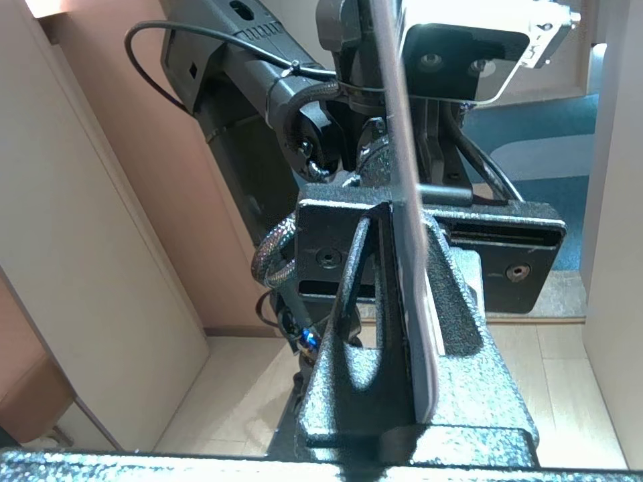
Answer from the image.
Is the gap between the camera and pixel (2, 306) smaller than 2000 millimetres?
yes

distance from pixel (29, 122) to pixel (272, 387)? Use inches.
Estimated: 29.2 inches.

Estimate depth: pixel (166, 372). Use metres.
Around 1.071 metres.

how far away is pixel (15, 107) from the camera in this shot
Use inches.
Estimated at 31.5 inches.

